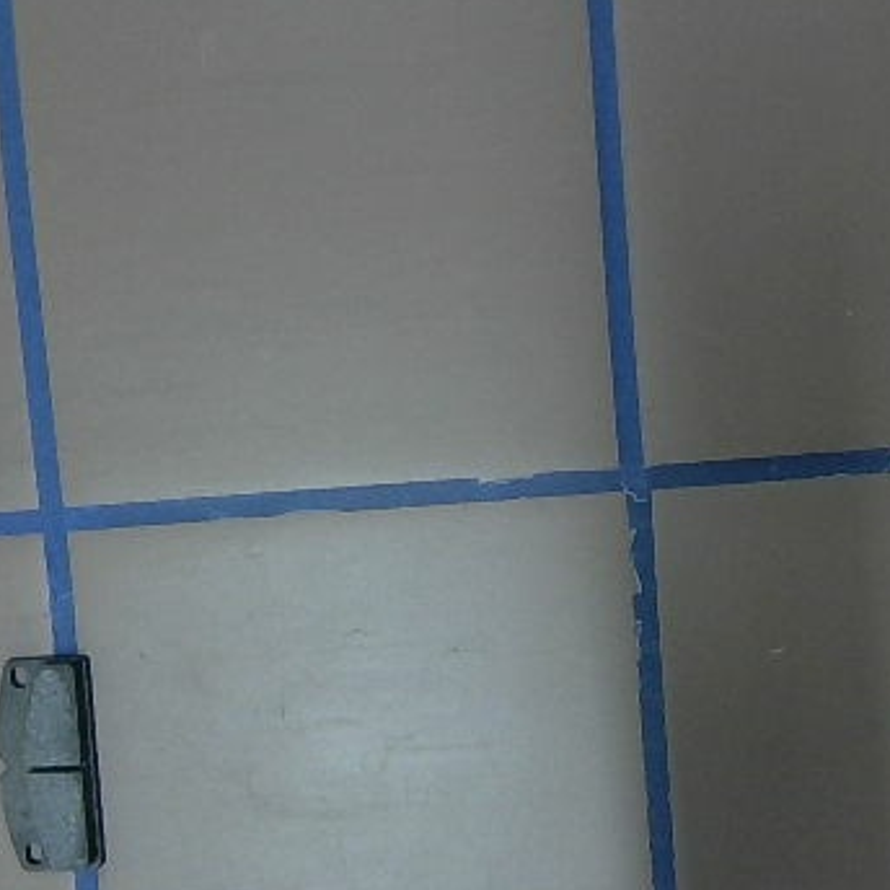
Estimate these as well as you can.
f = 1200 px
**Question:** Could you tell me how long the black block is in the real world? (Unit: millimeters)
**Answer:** 89 millimeters.

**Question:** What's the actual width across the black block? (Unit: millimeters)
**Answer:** 40 millimeters.

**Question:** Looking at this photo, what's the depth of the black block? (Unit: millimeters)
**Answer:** 491 millimeters.

